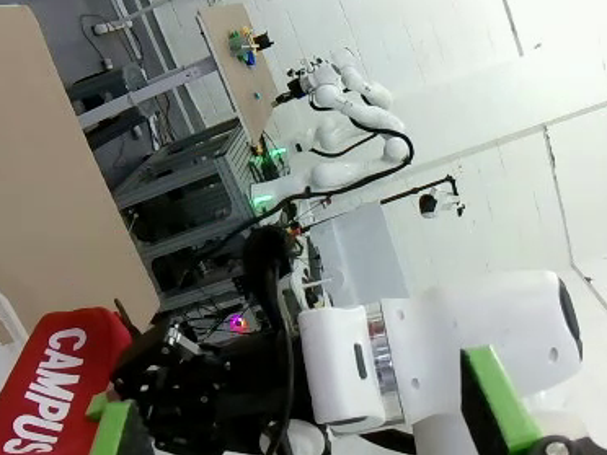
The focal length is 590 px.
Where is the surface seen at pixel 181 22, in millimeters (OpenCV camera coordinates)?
(-842, -1433, 3910)

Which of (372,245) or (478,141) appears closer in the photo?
(372,245)

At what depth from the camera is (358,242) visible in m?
2.959

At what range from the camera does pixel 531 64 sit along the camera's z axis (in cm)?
375.8

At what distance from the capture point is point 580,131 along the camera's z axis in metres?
3.882

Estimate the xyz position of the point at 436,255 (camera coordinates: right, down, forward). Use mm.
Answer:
(987, 207, 4327)

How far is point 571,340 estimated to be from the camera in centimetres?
34.2

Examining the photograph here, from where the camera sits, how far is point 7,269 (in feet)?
2.227

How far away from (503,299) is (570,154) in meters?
4.066

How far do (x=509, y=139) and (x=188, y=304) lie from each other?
2.498 metres

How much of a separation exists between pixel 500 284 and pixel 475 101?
3806 millimetres

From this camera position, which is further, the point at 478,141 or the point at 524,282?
the point at 478,141

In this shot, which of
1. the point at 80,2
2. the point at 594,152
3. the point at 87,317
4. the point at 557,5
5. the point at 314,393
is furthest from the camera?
the point at 594,152

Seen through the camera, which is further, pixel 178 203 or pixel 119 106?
pixel 178 203

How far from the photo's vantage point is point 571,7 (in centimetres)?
356.1

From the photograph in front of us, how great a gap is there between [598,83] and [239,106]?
2.798 m

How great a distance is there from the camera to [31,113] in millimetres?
835

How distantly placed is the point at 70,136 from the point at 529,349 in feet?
2.705

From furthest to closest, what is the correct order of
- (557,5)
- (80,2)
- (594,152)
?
(594,152), (557,5), (80,2)

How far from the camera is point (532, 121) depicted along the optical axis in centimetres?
390.5

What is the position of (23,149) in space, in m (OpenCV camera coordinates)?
(-0.403, -0.112, 0.786)

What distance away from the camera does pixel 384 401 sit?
351mm

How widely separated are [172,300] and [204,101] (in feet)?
5.581
